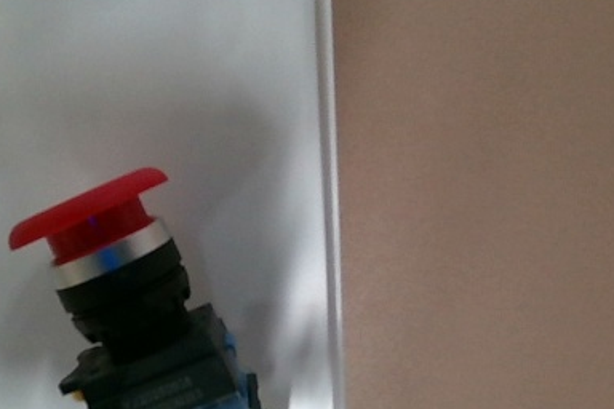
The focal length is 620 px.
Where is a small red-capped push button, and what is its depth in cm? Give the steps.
Location: (104, 214)
Edges: (81, 195), (104, 246)
Apparent span = √((104 − 81)² + (246 − 195)²) = 56 px
Real span ≈ 1.2 cm
Depth = focal length × real span ÷ apparent span = 620 × 1.2 ÷ 56 = 13.3 cm
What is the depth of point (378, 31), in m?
0.308
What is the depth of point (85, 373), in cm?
14.1
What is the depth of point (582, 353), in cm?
32.1
